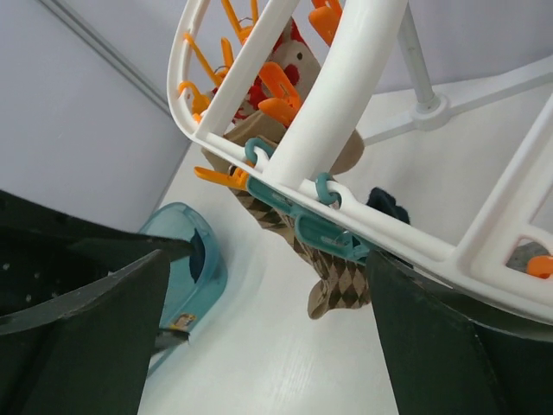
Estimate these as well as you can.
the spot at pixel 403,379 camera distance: 0.108 m
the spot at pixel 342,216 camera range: 0.120 m
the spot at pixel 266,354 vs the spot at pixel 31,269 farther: the spot at pixel 266,354
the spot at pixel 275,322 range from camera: 0.520 m
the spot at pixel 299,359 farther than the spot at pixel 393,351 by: 0.354 m
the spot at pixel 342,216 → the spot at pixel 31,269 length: 0.194 m
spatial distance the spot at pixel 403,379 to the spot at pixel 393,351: 0.010 m
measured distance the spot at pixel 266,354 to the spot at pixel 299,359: 0.057 m
